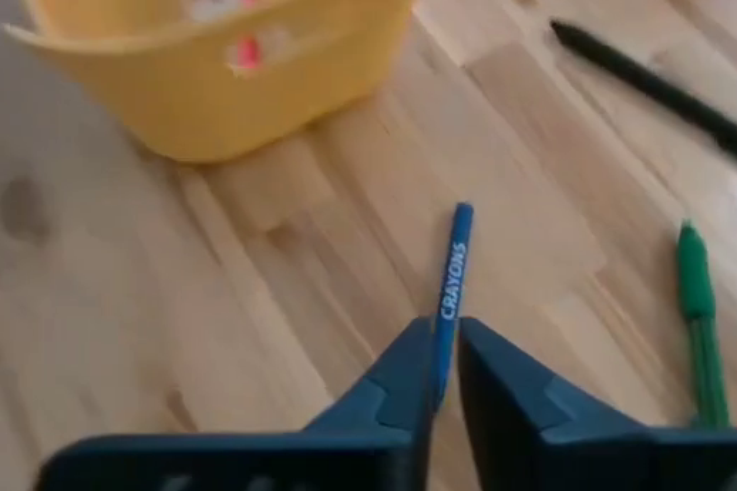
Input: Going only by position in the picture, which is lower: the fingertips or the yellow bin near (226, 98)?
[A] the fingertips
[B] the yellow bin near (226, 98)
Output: [A] the fingertips
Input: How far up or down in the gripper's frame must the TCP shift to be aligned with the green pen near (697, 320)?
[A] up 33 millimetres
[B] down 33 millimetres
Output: [B] down 33 millimetres
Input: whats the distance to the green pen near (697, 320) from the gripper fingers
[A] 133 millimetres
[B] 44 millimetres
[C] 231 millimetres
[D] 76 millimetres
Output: [A] 133 millimetres
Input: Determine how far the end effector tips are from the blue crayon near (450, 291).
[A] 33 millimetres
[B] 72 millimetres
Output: [B] 72 millimetres
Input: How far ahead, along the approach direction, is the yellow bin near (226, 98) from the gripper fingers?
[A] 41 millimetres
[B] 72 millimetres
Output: [B] 72 millimetres
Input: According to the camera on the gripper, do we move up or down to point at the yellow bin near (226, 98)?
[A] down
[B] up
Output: [B] up
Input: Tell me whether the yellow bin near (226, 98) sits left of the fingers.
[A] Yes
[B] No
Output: [A] Yes
